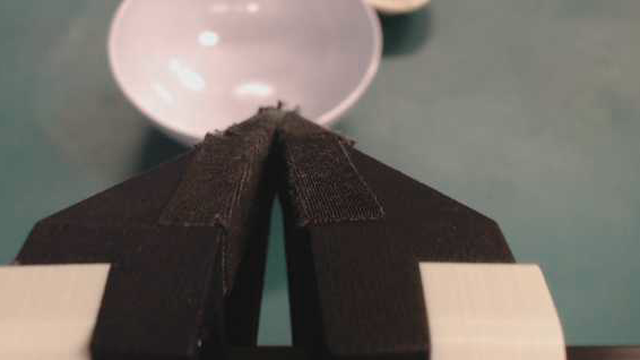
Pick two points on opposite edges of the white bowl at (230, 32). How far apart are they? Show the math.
Physical size ≈ 13.9 cm
Edges: (110, 57), (378, 22)
Apparent size = √((378 − 110)² + (57 − 22)²) = 270 px
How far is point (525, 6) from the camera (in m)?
0.459
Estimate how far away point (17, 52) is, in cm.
43.0
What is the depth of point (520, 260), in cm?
35.1
